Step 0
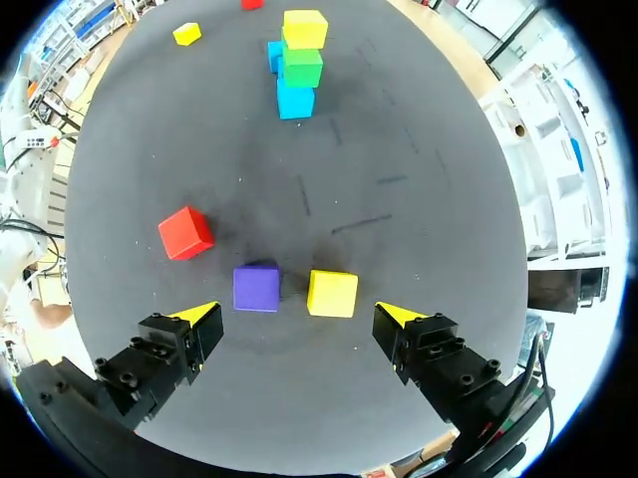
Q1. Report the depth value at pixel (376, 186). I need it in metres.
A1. 0.178 meters.

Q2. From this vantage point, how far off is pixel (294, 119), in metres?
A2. 0.180 meters.

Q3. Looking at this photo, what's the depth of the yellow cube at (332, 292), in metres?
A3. 0.134 meters.

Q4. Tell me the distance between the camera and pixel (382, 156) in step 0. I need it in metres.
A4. 0.183 meters.

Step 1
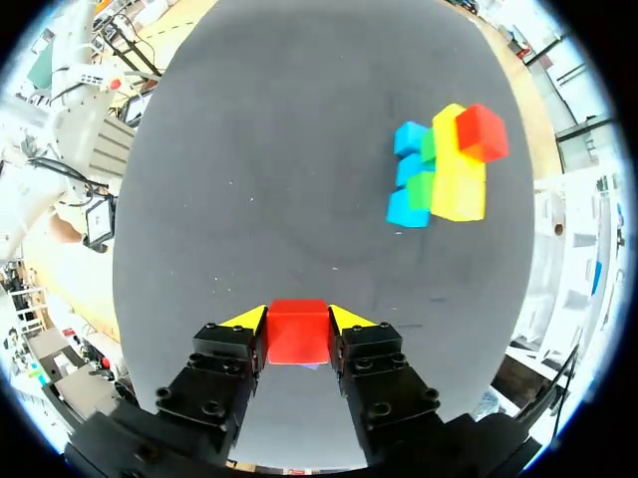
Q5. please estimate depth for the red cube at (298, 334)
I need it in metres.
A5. 0.104 meters.

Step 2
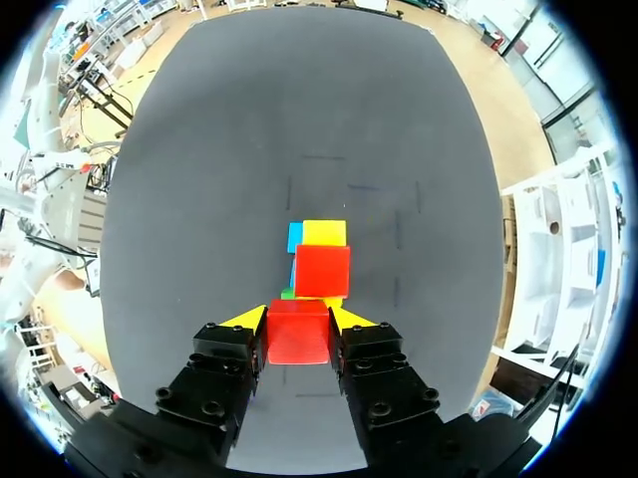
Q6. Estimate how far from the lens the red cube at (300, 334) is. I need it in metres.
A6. 0.103 meters.

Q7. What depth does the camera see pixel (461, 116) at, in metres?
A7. 0.251 meters.

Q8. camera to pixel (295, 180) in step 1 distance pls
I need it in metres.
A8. 0.200 meters.

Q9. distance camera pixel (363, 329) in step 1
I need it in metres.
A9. 0.084 meters.

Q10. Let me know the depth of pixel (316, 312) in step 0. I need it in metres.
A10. 0.132 meters.

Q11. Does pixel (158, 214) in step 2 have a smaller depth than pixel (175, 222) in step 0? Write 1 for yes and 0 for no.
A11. 0

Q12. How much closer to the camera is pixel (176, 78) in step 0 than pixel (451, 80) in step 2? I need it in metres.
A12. 0.083 meters.

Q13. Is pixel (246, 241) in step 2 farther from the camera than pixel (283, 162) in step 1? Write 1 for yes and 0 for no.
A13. 1

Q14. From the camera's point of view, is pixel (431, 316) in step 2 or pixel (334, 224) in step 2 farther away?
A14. Pixel (431, 316) in step 2.

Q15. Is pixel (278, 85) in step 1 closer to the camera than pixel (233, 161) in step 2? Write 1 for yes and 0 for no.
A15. 1

